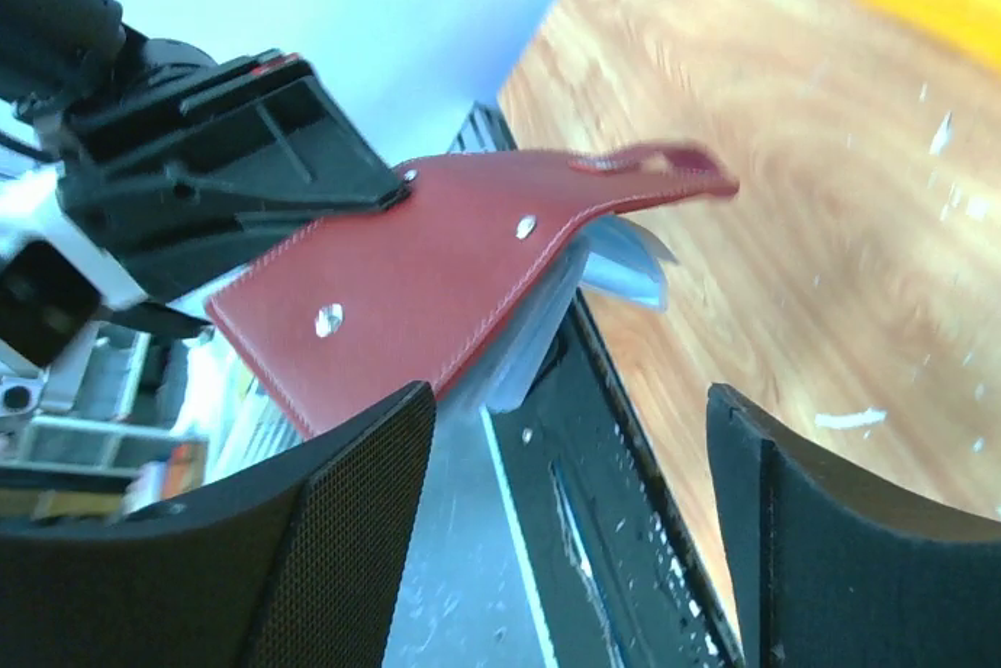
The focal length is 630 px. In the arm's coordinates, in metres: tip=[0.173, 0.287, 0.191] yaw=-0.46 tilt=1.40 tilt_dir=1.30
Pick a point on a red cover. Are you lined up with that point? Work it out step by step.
Red cover: at (367, 308)
Going straight down, the gripper lands at: (906, 490)
Gap right in the image ≈ -0.054 m
Gap up in the image ≈ 0.032 m
Image right, in the arm's axes = (cos(yaw), sin(yaw)) = (cos(-0.46), sin(-0.46)) = (0.896, -0.444)
Image up, in the arm's axes = (-sin(yaw), cos(yaw)) = (0.444, 0.896)
Move = gap right × image right + gap up × image up = -0.054 × (0.896, -0.444) + 0.032 × (0.444, 0.896) = (-0.034, 0.053) m
Goal = tip + move = (0.173, 0.287) + (-0.034, 0.053) = (0.139, 0.340) m
Distance to move = √((-0.034)² + 0.053²) = 0.063 m
Lined up (within 0.02 m)? 0.063 ≥ 0.02, so no
